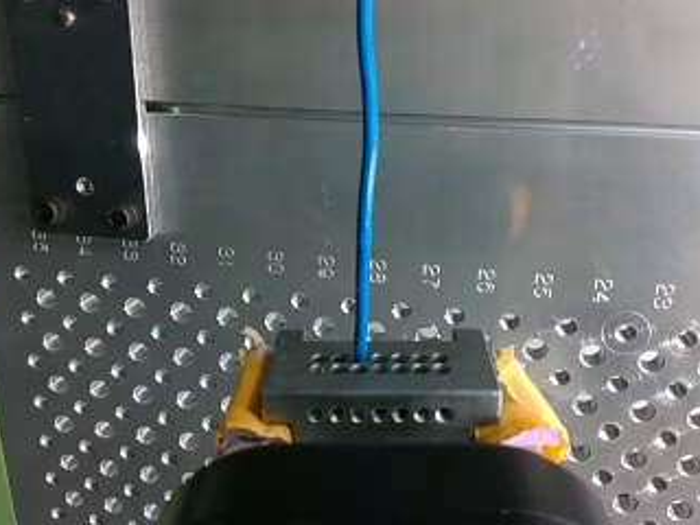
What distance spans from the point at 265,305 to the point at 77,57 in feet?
0.37

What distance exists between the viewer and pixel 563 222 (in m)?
0.22

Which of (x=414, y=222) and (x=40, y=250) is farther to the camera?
(x=40, y=250)

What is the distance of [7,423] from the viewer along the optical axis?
30.6cm

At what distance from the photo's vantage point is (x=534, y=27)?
0.685ft

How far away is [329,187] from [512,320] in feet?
0.27

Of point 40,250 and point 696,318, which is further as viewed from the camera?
point 40,250

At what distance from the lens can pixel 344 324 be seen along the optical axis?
254mm

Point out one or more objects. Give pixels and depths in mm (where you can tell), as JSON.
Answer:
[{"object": "blue cable", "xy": [372, 184]}, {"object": "black perforated connector block", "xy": [383, 383], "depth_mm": 112}]

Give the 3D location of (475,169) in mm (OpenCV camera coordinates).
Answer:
(43, -32, 226)

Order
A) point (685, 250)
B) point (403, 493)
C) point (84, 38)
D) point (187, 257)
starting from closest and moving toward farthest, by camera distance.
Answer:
point (403, 493) → point (685, 250) → point (84, 38) → point (187, 257)

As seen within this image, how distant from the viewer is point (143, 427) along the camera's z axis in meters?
0.29

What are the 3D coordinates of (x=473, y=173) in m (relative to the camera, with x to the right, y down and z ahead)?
(0.043, -0.030, 0.226)

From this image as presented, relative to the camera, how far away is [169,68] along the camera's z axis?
24.0 cm

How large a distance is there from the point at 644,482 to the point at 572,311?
74 mm

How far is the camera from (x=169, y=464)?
0.960 ft

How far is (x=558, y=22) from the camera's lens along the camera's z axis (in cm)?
20.7

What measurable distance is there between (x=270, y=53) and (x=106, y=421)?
0.17m
